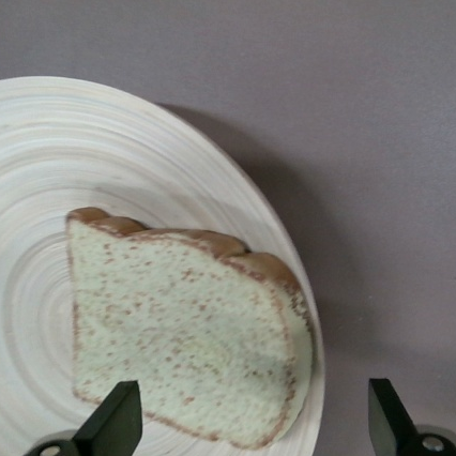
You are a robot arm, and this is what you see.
Since the bread slice won't move, the plate located at <33, 149> must go to the right in the image to meet it.
Along the image's vertical axis, the bread slice is displaced from the plate located at <33, 149> in this direction: down.
